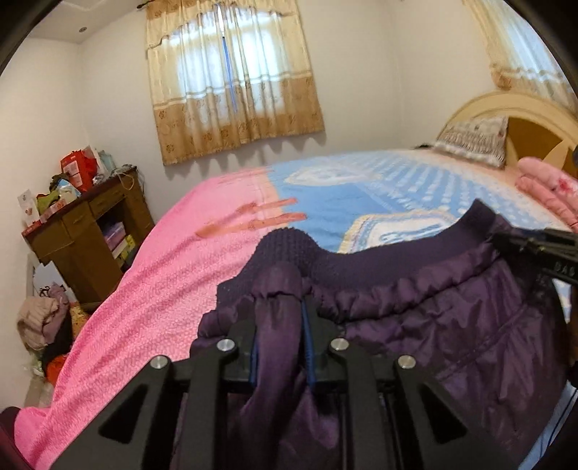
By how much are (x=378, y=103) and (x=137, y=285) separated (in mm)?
2339

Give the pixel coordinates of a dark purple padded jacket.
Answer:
(433, 318)

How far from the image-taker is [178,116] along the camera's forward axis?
1.526 meters

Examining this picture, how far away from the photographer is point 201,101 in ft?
4.934

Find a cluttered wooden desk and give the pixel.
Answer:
[90, 231]

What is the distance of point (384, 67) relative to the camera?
4.884ft

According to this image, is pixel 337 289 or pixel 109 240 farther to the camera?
pixel 109 240

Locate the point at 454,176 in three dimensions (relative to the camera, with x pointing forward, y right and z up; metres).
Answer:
(0.664, 0.703, 0.281)

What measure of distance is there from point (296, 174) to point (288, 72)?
52.32 inches

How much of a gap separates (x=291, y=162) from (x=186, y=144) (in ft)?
3.665

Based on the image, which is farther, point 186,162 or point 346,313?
point 186,162

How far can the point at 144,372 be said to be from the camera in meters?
0.055

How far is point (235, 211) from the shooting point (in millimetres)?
619

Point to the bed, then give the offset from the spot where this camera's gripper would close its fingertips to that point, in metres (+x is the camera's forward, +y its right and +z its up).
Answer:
[162, 289], offset (0.213, -0.210, -0.042)

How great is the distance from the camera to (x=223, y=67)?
1.375 metres

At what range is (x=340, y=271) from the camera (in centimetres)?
13.9

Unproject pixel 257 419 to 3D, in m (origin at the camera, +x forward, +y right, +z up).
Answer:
(0.066, -0.010, -0.068)

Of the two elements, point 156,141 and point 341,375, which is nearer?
point 341,375

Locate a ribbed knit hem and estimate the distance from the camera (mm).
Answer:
(379, 260), 147 mm

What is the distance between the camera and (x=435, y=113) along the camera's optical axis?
4.398 feet

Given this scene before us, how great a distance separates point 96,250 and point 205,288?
1326 mm
